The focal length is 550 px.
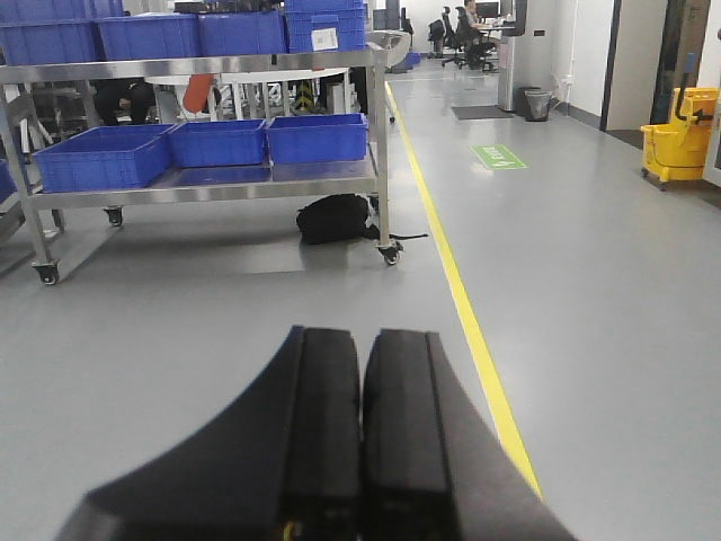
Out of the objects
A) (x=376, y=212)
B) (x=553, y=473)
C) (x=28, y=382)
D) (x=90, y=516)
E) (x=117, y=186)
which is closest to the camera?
(x=90, y=516)

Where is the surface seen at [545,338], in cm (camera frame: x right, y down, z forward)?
(62.1, 29.5, 176.9)

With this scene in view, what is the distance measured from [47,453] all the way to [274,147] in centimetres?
144.1

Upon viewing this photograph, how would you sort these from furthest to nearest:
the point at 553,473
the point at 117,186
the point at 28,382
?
the point at 117,186, the point at 28,382, the point at 553,473

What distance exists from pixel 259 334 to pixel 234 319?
0.143m

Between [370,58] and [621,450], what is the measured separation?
60.86 inches

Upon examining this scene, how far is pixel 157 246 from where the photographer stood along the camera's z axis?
2571 mm

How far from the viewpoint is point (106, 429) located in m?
1.492

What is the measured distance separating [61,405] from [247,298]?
71.3cm

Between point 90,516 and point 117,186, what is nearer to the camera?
point 90,516

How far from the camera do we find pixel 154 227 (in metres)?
2.778

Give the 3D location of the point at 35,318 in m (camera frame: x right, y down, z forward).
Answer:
(-1.146, 0.267, 2.045)

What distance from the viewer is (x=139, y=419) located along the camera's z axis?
151.9cm

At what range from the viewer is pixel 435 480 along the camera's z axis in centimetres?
7.2

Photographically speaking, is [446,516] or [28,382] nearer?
[446,516]

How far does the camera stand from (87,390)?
1644 mm

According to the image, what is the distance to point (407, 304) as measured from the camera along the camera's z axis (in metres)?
1.982

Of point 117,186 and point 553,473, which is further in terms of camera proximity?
point 117,186

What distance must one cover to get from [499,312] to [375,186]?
72.4 centimetres

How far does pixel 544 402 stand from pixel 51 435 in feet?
4.324

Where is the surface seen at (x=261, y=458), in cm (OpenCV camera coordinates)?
(-1.1, 2.8, 7.2)

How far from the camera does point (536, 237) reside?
248.6 cm

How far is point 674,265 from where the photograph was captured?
7.149 ft
